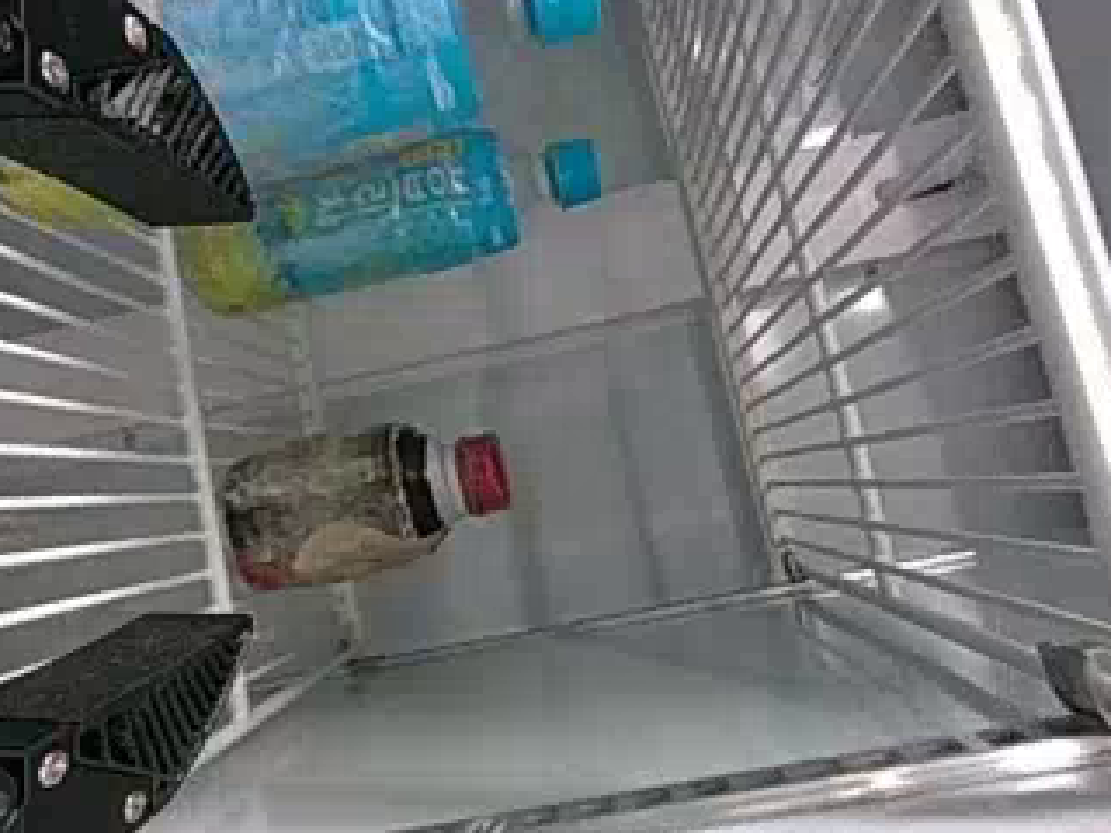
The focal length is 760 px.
If the red cap at <477, 449> had to go to where the red-capped bottle at <345, 505> is, what would the move be in the camera's left/right, up/down and forward/back directions?
a) right: 5.8 cm / up: 2.4 cm / back: 0.8 cm
b) left: 5.8 cm / up: 2.4 cm / back: 0.8 cm
c) right: 5.8 cm / down: 2.4 cm / back: 0.8 cm
d) left: 5.8 cm / down: 2.4 cm / back: 0.8 cm
Answer: d)
Is the red-capped bottle too wide to fit between the fingers when they open to 10 cm?
a) No
b) Yes
Answer: a)
